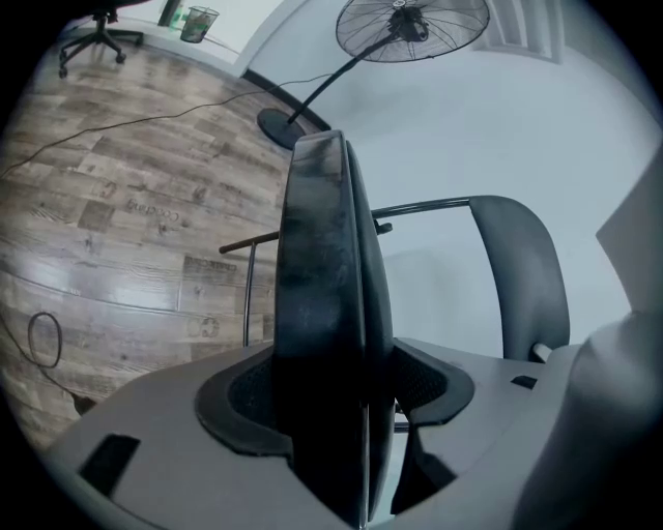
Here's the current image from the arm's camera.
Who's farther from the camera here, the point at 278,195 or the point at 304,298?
The point at 278,195.

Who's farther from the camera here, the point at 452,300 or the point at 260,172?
The point at 260,172.

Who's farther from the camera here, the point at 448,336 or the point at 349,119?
The point at 349,119.

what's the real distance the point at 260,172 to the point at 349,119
99.8 centimetres.

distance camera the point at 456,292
46.4 centimetres.

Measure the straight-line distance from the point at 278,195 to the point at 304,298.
82.7 centimetres.

